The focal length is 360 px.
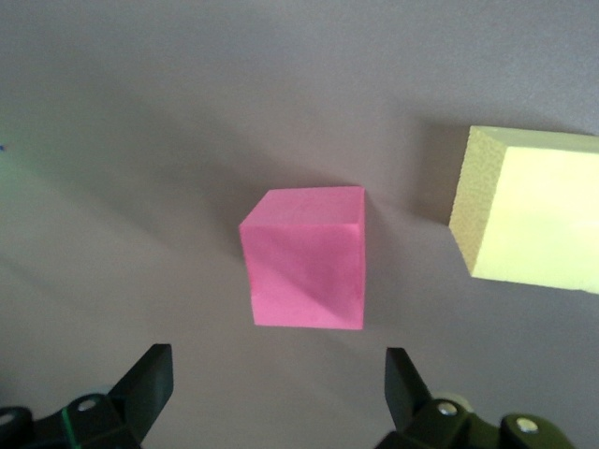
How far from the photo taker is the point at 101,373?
33.2 cm

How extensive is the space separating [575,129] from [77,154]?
0.984 feet

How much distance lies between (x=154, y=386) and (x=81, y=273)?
198 mm

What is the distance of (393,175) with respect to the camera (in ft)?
0.69

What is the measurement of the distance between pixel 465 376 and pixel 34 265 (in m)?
0.35

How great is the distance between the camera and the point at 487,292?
22.6cm

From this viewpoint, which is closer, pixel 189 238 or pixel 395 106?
pixel 395 106

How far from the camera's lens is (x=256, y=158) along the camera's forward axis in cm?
22.2

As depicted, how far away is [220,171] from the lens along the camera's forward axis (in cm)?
23.0

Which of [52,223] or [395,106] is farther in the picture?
[52,223]

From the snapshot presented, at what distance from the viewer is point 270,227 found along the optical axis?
0.567ft

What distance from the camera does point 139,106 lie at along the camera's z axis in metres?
0.22

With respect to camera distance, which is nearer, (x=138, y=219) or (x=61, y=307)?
(x=138, y=219)

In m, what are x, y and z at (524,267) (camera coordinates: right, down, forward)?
(0.096, 0.017, 0.156)

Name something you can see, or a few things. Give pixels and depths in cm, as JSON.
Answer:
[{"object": "red block", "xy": [306, 258], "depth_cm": 17.5}]

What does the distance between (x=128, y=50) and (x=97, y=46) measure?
0.02 metres

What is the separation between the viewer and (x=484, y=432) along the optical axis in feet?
0.33

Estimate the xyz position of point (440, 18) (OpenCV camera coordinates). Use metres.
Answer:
(0.067, -0.103, 0.176)
